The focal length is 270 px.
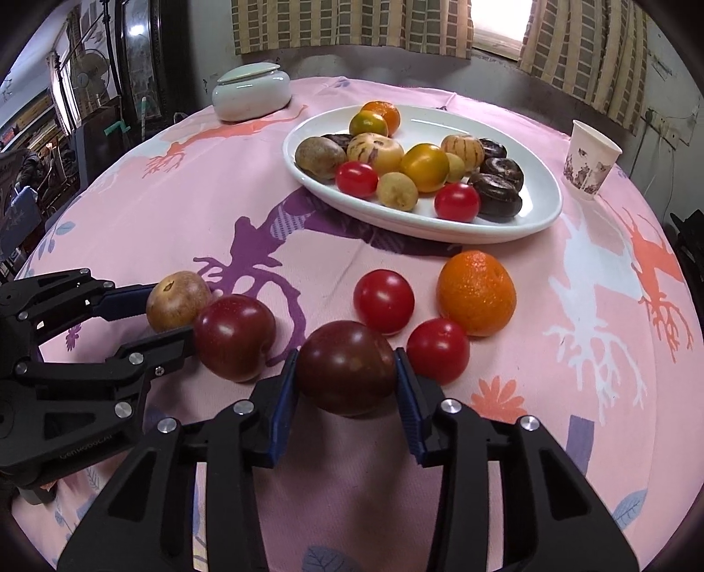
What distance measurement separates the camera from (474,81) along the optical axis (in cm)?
64.0

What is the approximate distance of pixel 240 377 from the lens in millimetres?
107

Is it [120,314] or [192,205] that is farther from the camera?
[192,205]

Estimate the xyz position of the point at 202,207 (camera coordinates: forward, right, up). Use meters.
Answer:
(0.205, -0.128, 0.070)

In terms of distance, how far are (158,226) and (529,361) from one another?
297mm

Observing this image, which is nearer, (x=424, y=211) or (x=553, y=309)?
(x=553, y=309)

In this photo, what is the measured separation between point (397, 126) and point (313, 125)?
93mm

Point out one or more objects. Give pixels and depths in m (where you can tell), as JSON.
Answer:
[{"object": "white plate", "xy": [546, 211]}, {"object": "dark plum", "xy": [346, 368], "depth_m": 0.094}]

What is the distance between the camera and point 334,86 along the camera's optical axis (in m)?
0.417

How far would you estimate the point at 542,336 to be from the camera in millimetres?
128

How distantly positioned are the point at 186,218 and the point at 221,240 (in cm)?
5.8

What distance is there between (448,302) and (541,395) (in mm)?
75

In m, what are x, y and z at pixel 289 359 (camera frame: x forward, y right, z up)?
(0.109, -0.025, -0.030)

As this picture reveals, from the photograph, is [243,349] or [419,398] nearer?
[419,398]

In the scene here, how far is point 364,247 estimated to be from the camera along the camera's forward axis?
170 millimetres

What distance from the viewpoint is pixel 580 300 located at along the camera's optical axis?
139 mm

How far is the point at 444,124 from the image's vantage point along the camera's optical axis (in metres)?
0.273

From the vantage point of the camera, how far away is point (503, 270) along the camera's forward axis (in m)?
0.123
